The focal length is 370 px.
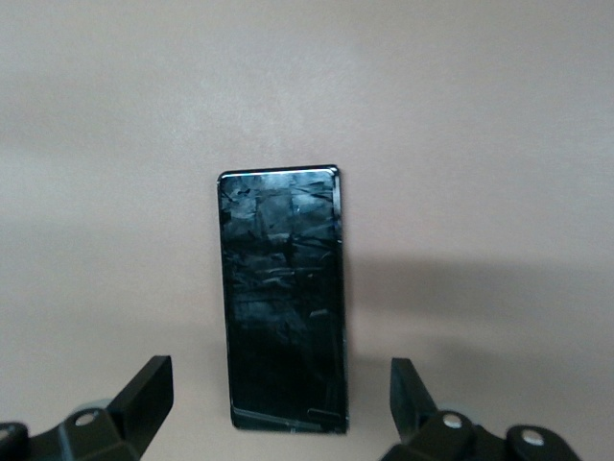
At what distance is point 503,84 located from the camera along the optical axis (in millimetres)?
204

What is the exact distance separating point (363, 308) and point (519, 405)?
108mm

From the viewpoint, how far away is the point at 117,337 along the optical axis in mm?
243

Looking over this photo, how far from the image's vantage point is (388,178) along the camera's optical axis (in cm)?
21.5

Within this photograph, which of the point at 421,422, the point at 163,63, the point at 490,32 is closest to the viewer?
the point at 421,422

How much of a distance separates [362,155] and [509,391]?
0.539 ft

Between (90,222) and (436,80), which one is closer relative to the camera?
(436,80)

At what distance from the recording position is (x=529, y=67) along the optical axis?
0.202m

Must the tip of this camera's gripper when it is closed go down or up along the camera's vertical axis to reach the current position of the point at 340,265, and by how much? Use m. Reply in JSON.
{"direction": "up", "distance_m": 0.041}

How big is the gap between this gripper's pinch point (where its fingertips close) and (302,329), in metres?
0.055

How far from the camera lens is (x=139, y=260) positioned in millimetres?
237

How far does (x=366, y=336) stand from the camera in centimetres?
22.4

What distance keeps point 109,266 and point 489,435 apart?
22.8cm

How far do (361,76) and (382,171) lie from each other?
0.056 meters

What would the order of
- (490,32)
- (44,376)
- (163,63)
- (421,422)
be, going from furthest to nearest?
(44,376) → (163,63) → (490,32) → (421,422)

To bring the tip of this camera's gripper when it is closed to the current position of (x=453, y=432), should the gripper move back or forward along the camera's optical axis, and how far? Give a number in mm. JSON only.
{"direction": "back", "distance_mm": 64}

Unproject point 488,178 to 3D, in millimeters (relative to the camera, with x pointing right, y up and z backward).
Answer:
(101, 30, -209)

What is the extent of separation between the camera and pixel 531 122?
0.669ft

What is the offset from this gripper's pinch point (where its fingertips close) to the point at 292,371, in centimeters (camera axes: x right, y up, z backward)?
(0.1, -2.3, -5.7)

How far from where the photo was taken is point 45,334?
0.249 metres

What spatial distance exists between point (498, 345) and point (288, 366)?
4.89 inches

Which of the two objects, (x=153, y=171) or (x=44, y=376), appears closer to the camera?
(x=153, y=171)

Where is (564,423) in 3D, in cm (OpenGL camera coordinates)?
(14.9, -11.2, -21.5)

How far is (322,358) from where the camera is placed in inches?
8.58

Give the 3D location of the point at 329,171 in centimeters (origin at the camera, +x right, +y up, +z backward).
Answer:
(1.1, 3.4, -21.0)

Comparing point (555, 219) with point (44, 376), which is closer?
point (555, 219)

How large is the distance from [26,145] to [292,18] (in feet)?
0.618
